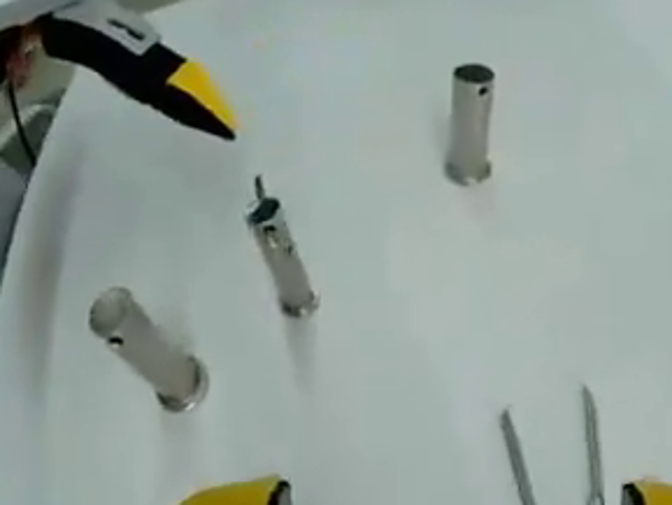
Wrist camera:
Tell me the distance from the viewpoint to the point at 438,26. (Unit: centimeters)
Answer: 37.1 cm
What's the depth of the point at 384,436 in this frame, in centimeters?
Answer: 18.0 cm
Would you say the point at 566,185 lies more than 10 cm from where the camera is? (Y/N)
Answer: Y
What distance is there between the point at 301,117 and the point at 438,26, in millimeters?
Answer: 154 mm
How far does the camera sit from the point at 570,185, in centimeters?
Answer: 24.4 cm
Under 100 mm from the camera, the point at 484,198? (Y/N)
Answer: N
